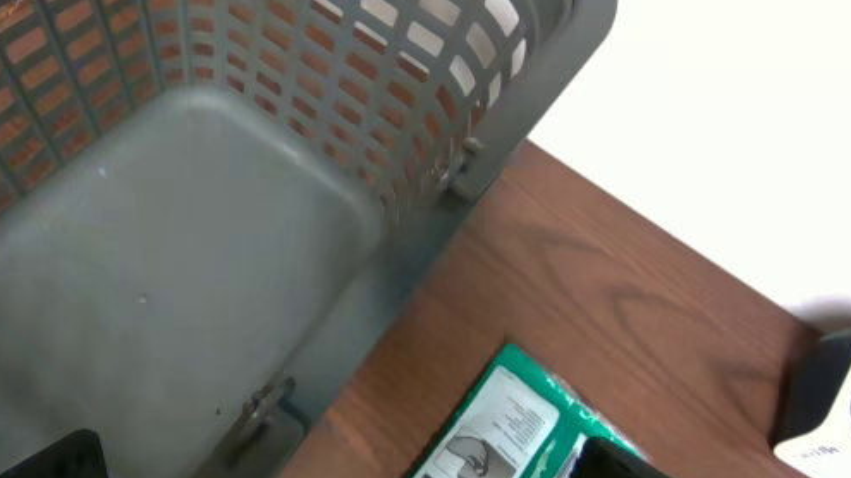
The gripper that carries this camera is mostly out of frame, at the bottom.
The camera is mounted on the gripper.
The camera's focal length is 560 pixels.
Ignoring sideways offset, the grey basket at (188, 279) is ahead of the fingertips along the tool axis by 320mm.
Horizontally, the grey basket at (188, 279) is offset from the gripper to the left.
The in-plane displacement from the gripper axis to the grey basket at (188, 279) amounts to 122mm to the left and 129mm down.
